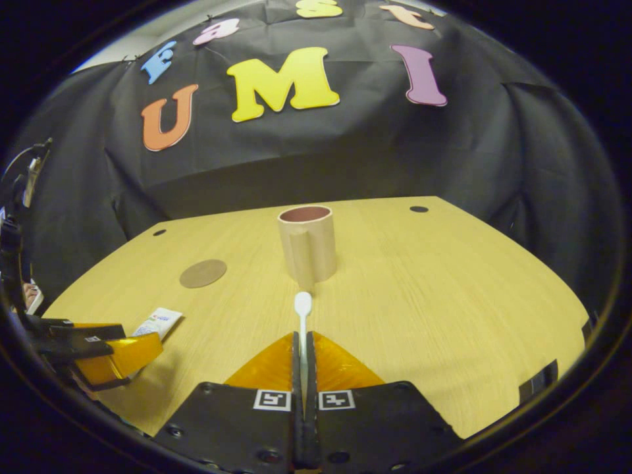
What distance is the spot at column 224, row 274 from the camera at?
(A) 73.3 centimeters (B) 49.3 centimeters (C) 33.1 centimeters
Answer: C
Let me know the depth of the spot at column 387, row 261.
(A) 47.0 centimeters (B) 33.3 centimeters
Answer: B
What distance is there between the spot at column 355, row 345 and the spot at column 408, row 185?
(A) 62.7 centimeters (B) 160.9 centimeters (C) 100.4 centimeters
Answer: A
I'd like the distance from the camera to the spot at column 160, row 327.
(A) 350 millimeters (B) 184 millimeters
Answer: B
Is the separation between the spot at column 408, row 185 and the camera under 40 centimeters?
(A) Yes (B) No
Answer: B
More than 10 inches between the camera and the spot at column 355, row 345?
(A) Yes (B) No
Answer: B
